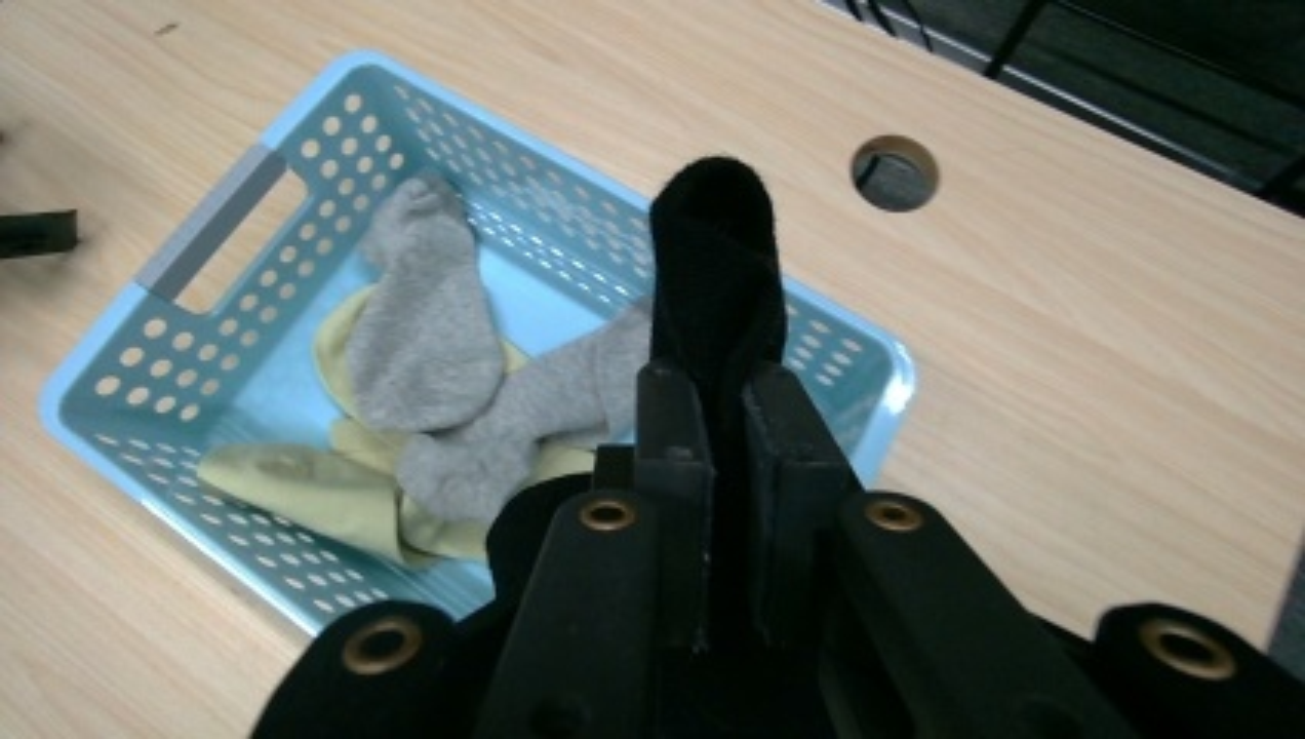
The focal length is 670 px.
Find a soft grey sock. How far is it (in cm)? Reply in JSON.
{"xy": [423, 352], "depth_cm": 33.1}
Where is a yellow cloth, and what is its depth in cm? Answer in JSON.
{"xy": [324, 488], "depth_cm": 28.8}
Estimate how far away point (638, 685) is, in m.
0.049
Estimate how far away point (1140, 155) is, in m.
0.369
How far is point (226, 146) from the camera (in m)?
0.396
